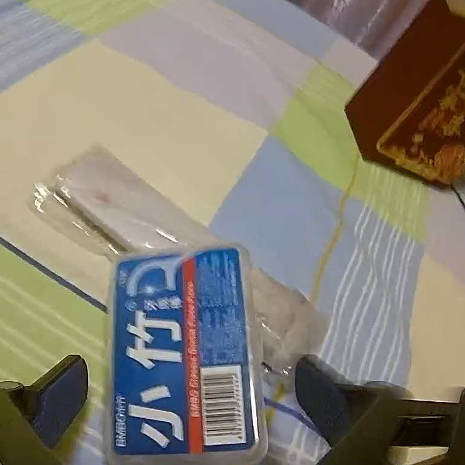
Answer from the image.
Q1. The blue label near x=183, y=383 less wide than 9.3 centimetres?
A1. yes

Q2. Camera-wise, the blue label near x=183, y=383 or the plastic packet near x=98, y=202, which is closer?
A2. the blue label

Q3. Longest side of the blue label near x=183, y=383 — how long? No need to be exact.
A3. 6 centimetres

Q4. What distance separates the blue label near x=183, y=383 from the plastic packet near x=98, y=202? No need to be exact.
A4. 11 centimetres

